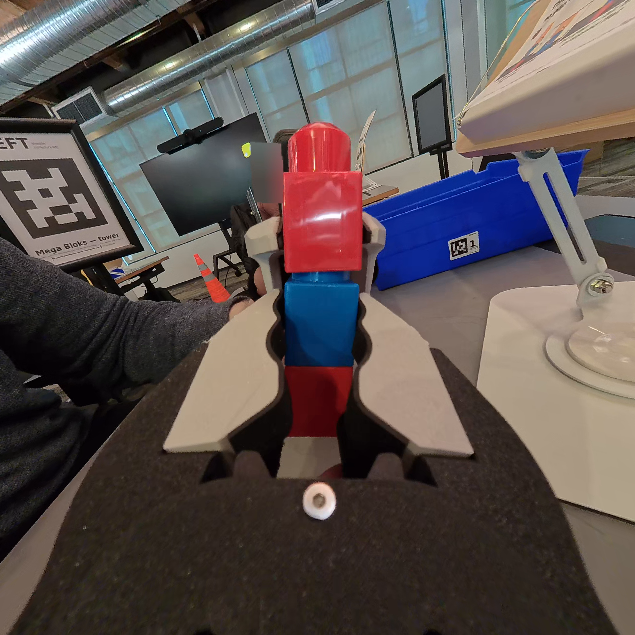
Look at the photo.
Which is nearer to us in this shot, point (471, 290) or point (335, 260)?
point (335, 260)
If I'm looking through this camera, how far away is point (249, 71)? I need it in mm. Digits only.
4072
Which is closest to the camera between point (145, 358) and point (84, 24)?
point (145, 358)
